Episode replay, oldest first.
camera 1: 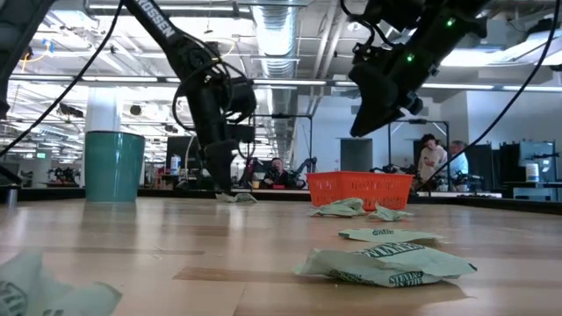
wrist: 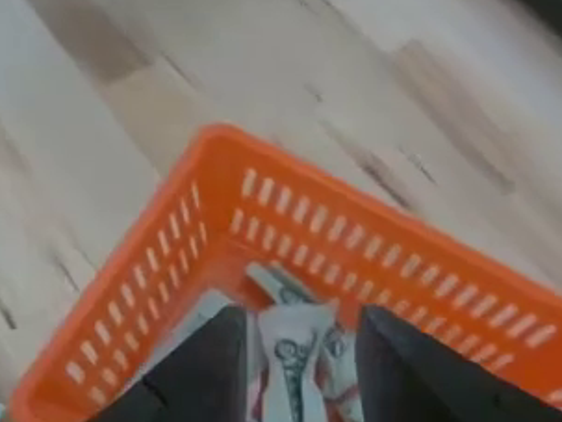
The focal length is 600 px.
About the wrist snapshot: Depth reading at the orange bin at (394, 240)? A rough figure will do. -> 203 mm
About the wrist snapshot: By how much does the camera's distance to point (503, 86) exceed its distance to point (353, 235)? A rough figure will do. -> 102 mm
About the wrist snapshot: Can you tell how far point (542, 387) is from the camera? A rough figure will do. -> 210 mm
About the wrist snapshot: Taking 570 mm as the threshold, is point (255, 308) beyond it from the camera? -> no
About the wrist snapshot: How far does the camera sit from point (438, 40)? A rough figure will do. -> 321 mm
